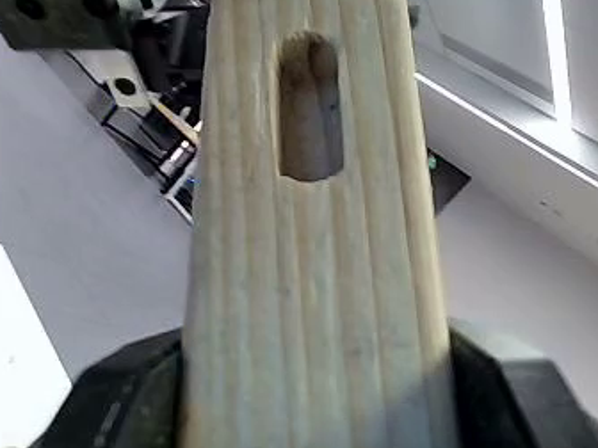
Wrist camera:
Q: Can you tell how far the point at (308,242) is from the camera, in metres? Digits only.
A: 0.087
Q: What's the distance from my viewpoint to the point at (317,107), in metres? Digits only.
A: 0.111
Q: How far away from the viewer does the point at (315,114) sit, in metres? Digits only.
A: 0.110
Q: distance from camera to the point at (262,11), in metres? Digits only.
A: 0.111
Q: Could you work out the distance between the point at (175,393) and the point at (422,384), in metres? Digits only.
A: 0.036
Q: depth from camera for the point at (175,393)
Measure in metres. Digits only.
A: 0.078
